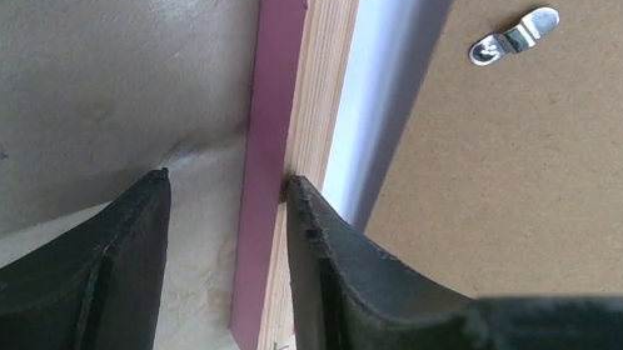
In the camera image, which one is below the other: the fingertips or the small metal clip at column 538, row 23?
the fingertips
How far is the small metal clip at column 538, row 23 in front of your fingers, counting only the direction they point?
3.7 cm
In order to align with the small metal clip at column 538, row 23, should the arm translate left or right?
right
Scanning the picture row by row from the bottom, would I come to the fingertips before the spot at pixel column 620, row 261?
no
